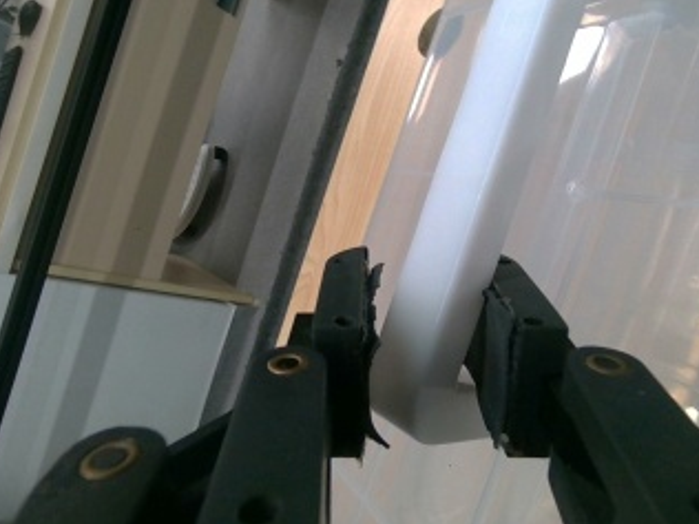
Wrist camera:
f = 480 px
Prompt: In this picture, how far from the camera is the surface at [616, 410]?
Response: About 0.061 metres.

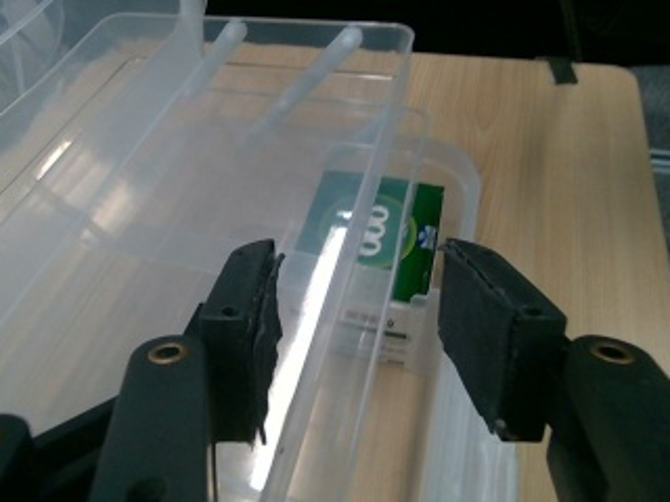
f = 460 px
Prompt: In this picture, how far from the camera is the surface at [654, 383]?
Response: About 0.063 metres.

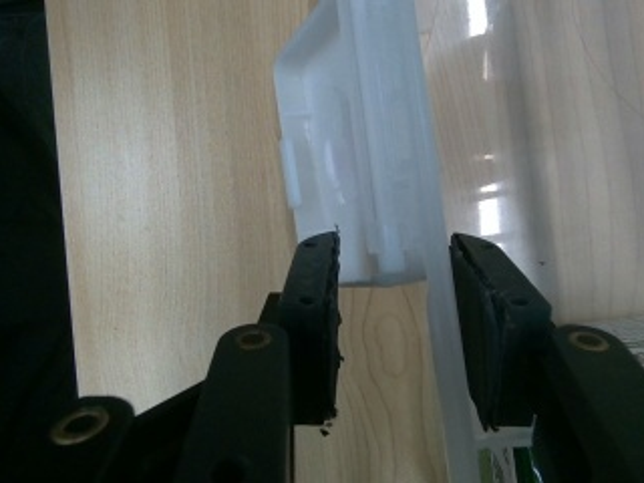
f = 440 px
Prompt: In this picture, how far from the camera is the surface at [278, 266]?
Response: About 0.178 metres.

